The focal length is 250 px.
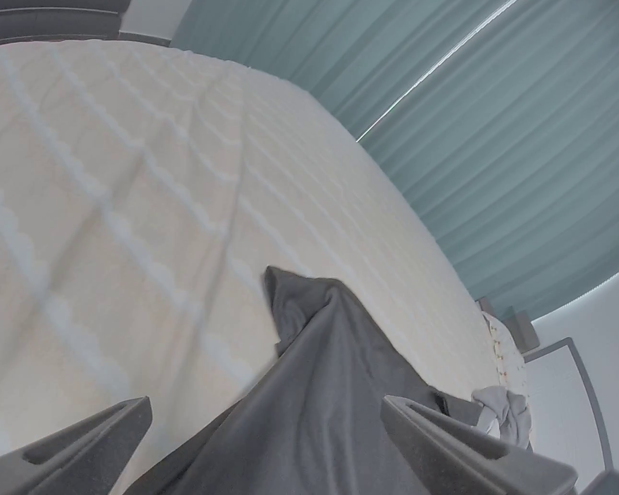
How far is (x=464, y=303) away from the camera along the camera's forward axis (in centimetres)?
100.8

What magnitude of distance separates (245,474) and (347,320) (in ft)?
0.668

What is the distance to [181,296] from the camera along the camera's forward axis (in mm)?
167

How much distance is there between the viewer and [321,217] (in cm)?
40.3

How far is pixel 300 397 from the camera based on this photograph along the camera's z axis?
0.183m

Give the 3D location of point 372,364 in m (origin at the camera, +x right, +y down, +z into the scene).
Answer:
(0.080, 0.139, 0.281)

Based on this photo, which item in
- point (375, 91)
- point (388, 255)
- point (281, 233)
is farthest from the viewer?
point (375, 91)

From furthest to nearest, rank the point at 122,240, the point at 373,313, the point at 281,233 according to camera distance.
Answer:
1. the point at 373,313
2. the point at 281,233
3. the point at 122,240

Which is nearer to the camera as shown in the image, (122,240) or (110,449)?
(110,449)

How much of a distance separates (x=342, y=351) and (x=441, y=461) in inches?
8.34

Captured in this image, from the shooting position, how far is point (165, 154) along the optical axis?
0.238m

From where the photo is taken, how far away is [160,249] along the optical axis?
17.6 centimetres

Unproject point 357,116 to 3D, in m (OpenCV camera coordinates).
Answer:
(0.298, -0.765, 1.399)

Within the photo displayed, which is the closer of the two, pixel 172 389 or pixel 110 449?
pixel 110 449

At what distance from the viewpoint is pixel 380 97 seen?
131.7cm

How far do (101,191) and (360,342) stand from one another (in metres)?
0.311

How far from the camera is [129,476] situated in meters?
0.077

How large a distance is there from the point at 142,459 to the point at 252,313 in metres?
0.141

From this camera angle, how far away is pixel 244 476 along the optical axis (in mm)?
116

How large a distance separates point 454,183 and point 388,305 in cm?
128.4

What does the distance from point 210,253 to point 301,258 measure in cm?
12.3

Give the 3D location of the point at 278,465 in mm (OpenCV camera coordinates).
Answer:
(-16, 156, 137)

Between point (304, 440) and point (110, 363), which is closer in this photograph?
point (110, 363)
